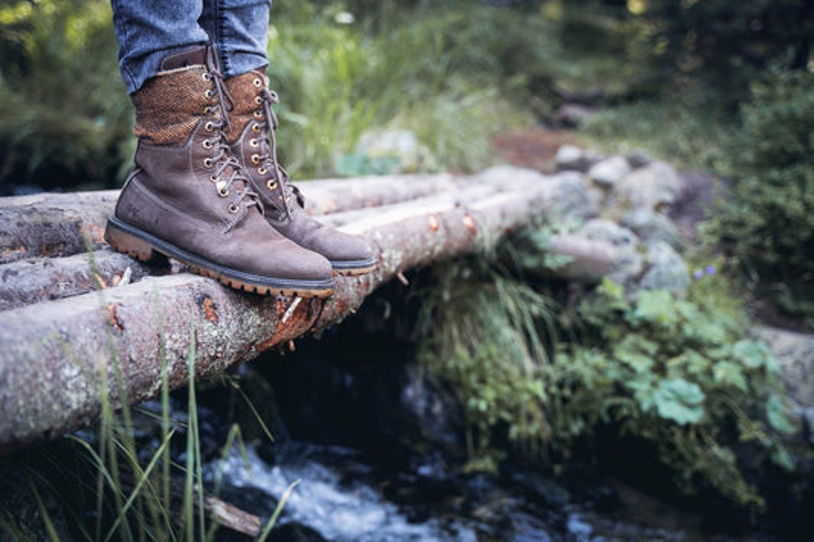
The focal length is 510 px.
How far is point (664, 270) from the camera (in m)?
2.68
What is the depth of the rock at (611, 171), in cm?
406.6
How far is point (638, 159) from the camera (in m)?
4.43
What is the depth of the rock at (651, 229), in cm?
323.9
